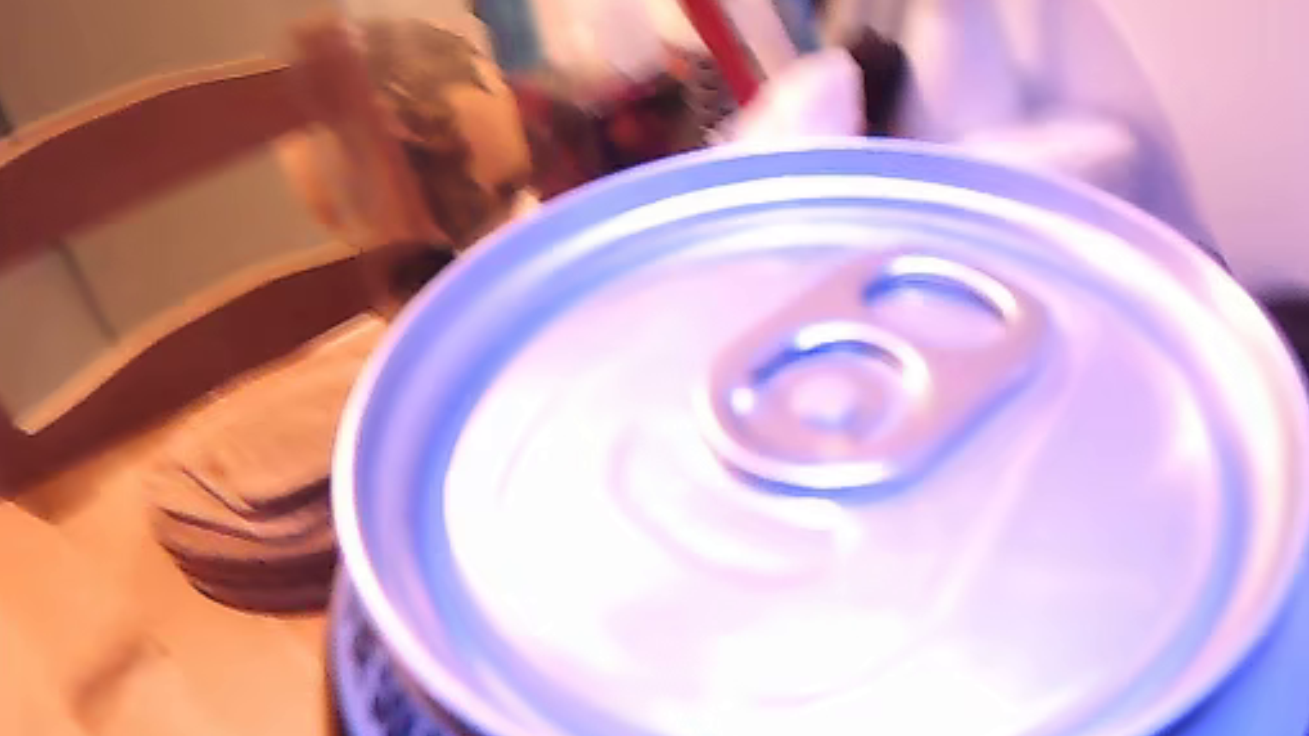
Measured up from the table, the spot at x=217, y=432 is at 2.0 in.
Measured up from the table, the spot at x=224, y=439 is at 2.1 in.
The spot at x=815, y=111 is 7.5 in above the table.
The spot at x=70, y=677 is 0.0 in above the table.
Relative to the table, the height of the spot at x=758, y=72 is 7.5 in.
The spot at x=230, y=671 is 0.0 in above the table.
